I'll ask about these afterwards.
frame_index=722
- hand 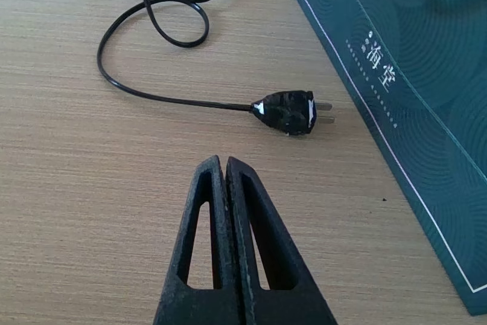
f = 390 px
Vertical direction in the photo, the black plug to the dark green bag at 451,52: up.
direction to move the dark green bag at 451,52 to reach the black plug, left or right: left
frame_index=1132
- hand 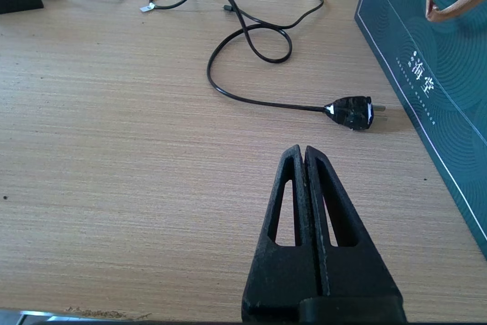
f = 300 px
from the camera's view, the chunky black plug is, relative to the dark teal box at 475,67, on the left.
